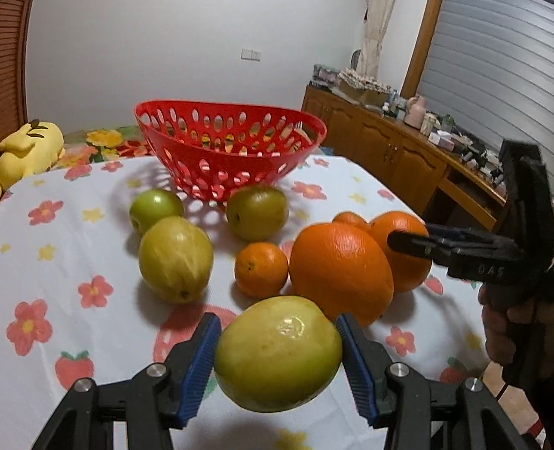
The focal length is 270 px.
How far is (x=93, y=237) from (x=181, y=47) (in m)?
1.980

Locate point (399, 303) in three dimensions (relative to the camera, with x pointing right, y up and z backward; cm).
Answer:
(12.8, -7.9, -24.6)

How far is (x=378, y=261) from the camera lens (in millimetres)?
178

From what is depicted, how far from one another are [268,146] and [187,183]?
0.166m

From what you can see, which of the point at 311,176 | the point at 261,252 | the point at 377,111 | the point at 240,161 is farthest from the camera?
the point at 377,111

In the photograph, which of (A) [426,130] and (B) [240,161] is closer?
(B) [240,161]

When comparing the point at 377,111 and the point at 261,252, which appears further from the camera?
the point at 377,111

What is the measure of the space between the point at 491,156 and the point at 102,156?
81.62 inches

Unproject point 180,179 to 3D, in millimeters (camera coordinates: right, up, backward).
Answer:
(-110, 53, -285)

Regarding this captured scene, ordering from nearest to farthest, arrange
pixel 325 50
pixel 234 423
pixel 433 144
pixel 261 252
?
pixel 234 423
pixel 261 252
pixel 433 144
pixel 325 50

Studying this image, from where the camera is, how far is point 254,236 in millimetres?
257

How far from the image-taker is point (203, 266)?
0.181 metres

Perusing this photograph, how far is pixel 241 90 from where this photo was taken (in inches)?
79.13

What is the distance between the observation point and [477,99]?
126.0cm

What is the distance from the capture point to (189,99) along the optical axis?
1.875 metres

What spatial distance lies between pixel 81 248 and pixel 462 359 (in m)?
0.406

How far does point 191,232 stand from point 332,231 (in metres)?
0.104

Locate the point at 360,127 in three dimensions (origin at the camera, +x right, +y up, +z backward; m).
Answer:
(0.579, 0.700, -1.710)

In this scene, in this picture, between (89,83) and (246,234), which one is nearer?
(246,234)

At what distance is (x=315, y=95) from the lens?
82.53 inches

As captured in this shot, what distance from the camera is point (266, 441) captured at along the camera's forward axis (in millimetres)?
123

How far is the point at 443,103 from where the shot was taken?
1515mm

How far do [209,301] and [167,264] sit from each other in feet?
0.180
